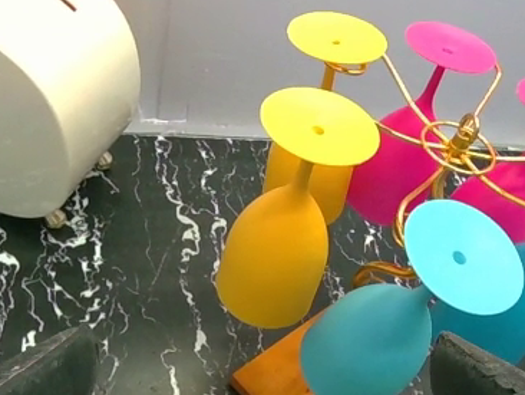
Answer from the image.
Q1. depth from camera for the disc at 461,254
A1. ~31.6 centimetres

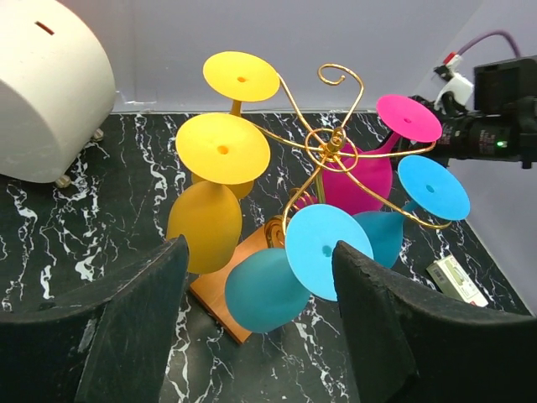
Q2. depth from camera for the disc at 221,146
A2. ~26.2 centimetres

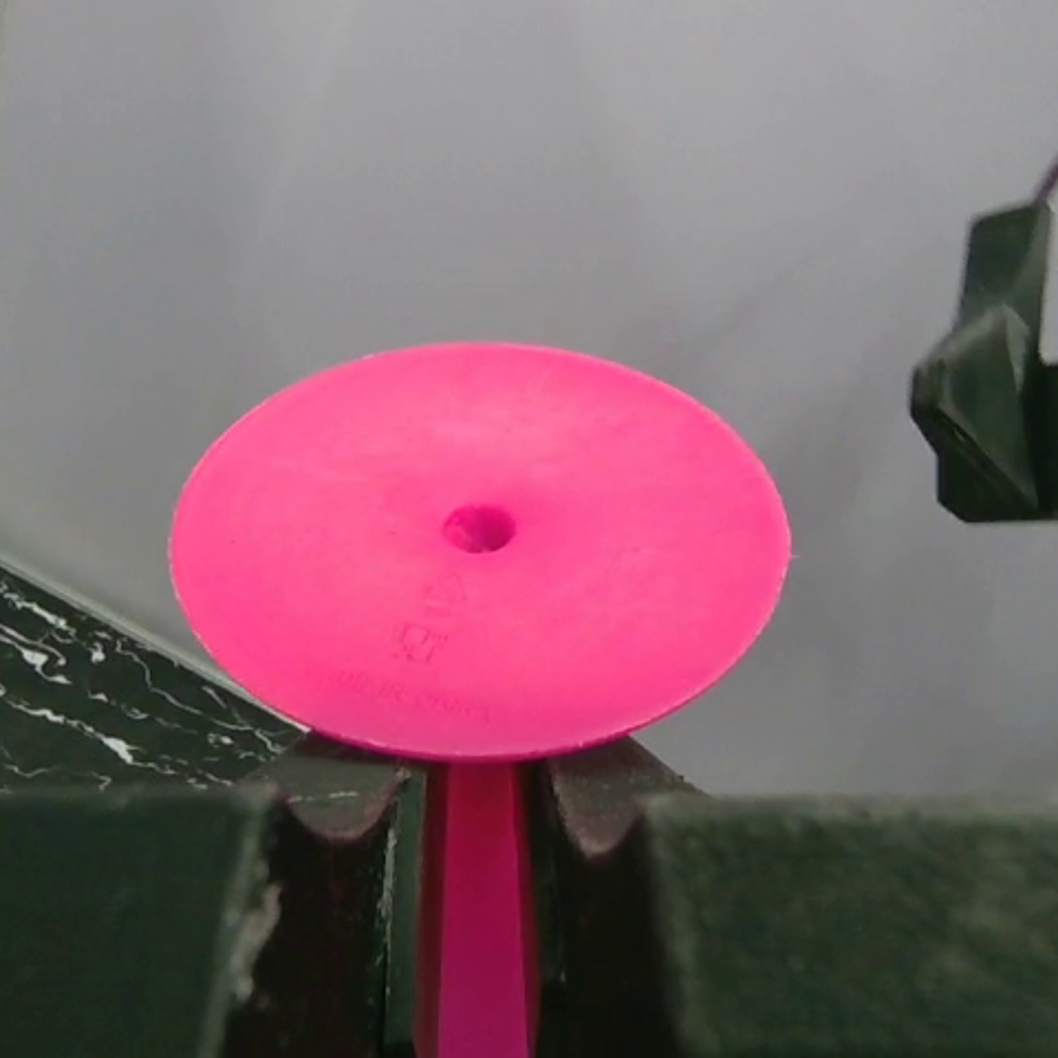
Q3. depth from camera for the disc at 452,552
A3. ~10.5 centimetres

